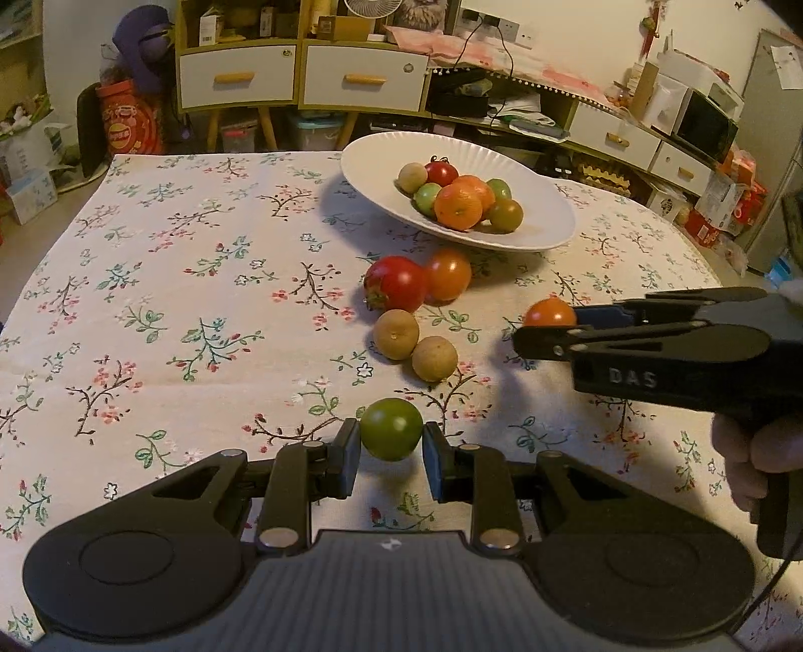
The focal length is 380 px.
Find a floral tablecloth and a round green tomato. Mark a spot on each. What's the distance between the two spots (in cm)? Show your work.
Floral tablecloth: at (151, 281), depth ≈ 21.9 cm
Round green tomato: at (392, 429), depth ≈ 14.3 cm
Offset across the image ≈ 18.3 cm
Depth offset = 21.9 - 14.3 = 7.6 cm
Total distance = sqrt(offset across the image^2 + depth offset^2) = sqrt(18.3^2 + 7.6^2) = 19.8 cm
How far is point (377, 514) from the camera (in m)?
0.155
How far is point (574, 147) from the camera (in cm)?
110.0
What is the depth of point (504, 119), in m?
1.018
